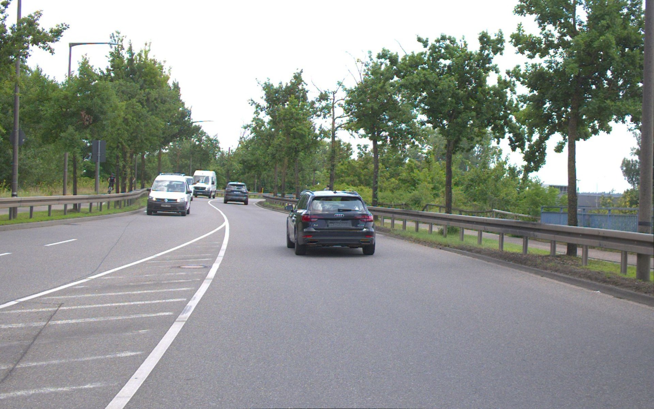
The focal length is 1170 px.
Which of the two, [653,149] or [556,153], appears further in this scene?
[556,153]

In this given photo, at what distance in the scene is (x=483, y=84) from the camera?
3583 cm

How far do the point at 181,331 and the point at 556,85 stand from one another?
1304 centimetres

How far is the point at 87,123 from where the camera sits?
46.2 metres

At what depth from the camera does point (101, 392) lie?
349 inches

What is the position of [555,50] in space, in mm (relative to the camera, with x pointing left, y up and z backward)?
(-4661, 3008, -23638)

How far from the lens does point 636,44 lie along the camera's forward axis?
22.7 metres

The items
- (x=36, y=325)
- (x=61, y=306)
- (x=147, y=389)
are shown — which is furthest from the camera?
(x=61, y=306)

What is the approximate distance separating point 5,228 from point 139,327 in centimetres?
2268

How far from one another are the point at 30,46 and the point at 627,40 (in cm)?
1978

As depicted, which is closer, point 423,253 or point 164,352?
point 164,352

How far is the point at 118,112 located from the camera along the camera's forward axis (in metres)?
47.3

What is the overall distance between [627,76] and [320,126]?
1978 inches

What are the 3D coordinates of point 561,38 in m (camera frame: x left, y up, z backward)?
(-4.78, 3.24, -23.54)

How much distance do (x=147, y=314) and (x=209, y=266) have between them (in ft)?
27.0

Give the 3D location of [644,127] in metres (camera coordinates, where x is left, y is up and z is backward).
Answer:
(-5.94, 1.34, -21.68)

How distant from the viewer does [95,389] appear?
29.6 feet

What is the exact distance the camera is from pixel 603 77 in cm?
2307

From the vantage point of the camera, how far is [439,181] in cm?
5996

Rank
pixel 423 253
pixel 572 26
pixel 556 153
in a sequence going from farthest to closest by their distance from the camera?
pixel 423 253 > pixel 556 153 > pixel 572 26

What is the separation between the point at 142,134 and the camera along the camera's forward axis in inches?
2811

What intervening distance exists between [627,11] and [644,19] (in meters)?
0.81

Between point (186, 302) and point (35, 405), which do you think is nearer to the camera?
point (35, 405)
